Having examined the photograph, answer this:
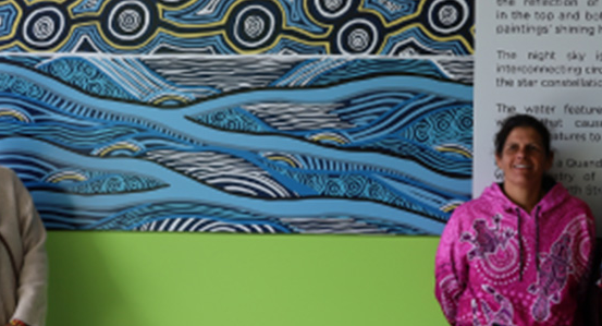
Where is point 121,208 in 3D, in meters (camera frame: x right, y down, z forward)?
(-0.73, 0.18, 3.13)

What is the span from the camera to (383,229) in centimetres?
304

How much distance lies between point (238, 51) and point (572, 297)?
1.54 meters

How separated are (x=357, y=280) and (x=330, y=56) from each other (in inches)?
35.1

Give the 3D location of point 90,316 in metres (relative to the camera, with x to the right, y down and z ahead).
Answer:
(-0.85, 0.62, 3.16)

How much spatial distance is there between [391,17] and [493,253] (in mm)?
1034

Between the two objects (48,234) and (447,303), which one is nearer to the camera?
(447,303)

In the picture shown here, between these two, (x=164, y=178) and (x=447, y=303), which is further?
(x=164, y=178)

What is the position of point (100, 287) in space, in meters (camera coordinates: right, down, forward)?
(-0.81, 0.50, 3.15)

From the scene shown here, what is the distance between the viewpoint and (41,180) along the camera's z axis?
124 inches

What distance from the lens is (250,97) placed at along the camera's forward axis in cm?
306

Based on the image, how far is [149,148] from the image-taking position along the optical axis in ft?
10.2

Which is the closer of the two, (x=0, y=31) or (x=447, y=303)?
(x=447, y=303)

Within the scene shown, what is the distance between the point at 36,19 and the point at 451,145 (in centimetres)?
174

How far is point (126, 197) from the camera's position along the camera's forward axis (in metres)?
3.12

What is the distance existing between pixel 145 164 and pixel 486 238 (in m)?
1.38

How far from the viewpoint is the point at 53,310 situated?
10.4 feet

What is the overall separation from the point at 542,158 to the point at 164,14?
156cm

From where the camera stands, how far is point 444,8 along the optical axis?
301cm

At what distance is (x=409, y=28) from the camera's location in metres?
3.01

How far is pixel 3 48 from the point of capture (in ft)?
10.3
